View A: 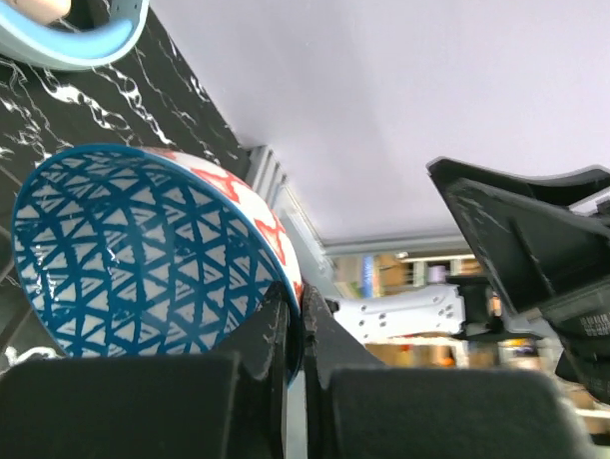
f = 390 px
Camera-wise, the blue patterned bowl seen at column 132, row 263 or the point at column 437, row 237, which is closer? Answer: the blue patterned bowl seen at column 132, row 263
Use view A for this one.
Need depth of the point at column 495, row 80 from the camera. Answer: 0.522 m
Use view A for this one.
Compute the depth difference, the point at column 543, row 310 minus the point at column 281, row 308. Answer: 0.100 m
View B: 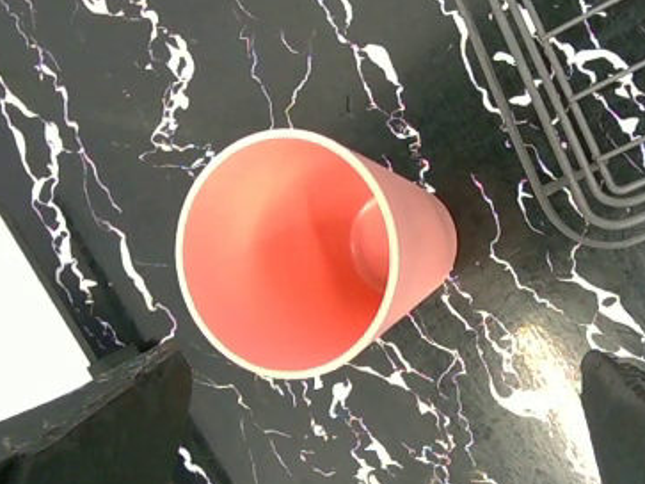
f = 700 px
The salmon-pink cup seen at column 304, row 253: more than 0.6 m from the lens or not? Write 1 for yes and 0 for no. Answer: 0
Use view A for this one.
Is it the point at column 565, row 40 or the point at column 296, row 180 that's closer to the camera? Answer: the point at column 565, row 40
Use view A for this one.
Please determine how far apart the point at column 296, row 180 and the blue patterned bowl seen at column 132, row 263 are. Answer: 0.576 m
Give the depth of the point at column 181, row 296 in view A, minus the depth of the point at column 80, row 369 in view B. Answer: -0.240 m
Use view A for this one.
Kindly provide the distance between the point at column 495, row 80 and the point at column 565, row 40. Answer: 0.083 m
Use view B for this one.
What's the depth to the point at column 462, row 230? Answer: 0.345 m
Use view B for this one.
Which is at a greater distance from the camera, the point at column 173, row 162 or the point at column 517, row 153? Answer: the point at column 173, row 162
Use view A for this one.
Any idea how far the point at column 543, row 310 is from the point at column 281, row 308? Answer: 0.172 m
